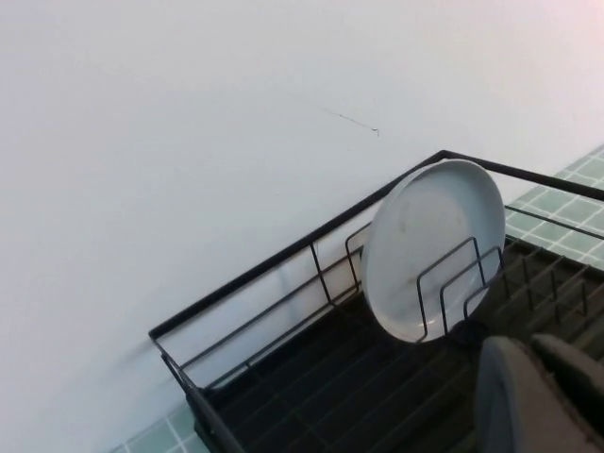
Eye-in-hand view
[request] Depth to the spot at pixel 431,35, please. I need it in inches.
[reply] Approximately 25.6 inches.
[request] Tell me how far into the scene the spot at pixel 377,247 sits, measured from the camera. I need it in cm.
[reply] Approximately 55.4 centimetres.
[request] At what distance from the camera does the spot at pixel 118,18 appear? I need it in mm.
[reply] Approximately 467 millimetres.
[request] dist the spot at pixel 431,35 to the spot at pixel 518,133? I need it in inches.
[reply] Approximately 8.9 inches.
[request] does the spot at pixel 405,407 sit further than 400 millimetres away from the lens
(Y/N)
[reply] Y.
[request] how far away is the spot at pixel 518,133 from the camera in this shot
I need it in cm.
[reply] Approximately 79.4 centimetres.
